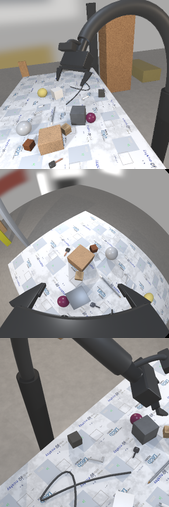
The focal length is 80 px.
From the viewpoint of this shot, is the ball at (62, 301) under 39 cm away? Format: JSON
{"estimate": true}
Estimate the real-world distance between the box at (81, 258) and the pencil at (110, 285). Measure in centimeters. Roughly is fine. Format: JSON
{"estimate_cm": 16}
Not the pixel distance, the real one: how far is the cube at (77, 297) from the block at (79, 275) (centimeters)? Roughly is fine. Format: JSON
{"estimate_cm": 8}
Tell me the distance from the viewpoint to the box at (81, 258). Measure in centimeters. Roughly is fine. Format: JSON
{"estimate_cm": 28}
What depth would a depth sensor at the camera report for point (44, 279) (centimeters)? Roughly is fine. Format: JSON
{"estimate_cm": 27}
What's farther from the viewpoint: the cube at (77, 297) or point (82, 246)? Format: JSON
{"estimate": "point (82, 246)"}
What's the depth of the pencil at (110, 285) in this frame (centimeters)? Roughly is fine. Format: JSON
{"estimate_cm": 27}
